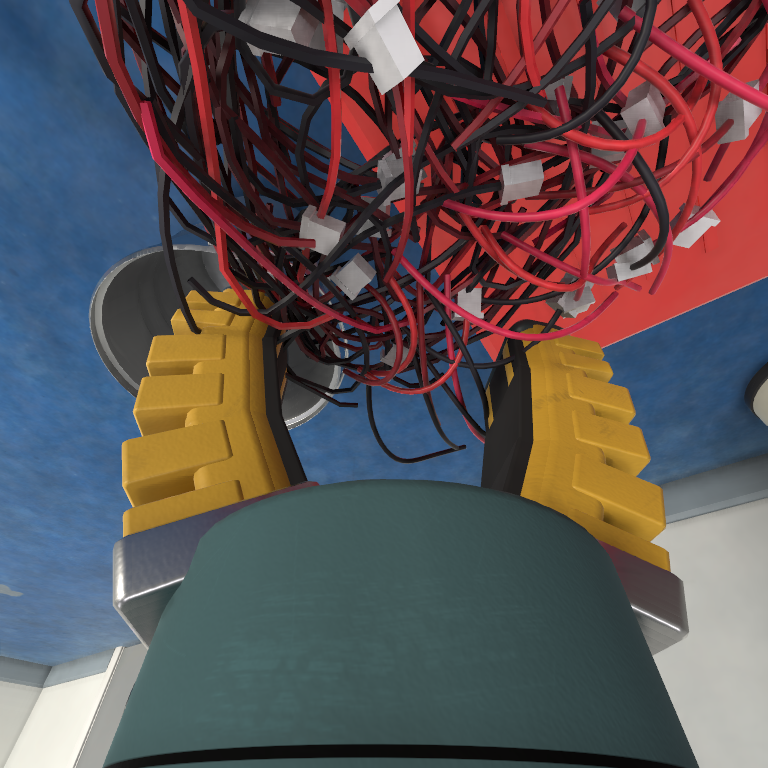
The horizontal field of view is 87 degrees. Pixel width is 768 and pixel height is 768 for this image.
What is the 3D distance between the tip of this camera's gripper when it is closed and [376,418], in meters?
0.809

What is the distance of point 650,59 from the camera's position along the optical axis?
0.138 m

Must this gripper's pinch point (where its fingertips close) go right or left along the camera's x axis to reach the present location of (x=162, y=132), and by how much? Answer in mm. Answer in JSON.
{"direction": "left", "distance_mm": 33}

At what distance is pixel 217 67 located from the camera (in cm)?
6.3

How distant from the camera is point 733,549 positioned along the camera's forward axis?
3.126 ft

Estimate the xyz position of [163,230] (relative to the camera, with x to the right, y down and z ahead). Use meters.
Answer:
(-0.038, -0.026, 0.069)

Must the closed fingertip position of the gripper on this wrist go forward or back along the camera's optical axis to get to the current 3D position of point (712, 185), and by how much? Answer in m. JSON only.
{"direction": "forward", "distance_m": 0.048}

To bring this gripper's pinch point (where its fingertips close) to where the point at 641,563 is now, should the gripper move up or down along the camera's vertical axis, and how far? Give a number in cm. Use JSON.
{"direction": "down", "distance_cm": 3.2}

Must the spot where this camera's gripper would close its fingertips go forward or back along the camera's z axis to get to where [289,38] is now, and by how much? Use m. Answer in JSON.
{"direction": "back", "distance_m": 0.064}

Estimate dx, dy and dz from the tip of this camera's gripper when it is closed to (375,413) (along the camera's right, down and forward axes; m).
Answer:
(-0.022, 0.072, 0.793)

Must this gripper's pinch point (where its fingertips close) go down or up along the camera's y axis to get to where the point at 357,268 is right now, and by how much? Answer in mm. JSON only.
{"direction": "up", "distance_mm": 21}

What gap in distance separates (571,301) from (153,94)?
0.322 feet

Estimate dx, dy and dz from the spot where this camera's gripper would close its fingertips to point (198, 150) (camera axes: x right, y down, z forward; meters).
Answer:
(-0.031, -0.031, -0.056)

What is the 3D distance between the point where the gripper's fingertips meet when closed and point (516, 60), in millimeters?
115

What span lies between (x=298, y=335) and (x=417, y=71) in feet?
0.225

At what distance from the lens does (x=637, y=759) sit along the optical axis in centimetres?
3.3

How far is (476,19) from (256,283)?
0.062 meters

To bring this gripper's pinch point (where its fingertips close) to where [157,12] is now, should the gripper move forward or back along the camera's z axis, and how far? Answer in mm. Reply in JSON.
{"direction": "forward", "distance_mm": 341}

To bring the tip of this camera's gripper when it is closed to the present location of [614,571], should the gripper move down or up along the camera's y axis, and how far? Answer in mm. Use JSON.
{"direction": "down", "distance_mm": 30}

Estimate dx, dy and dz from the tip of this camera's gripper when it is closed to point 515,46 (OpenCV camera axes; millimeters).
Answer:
(42, -108, 17)
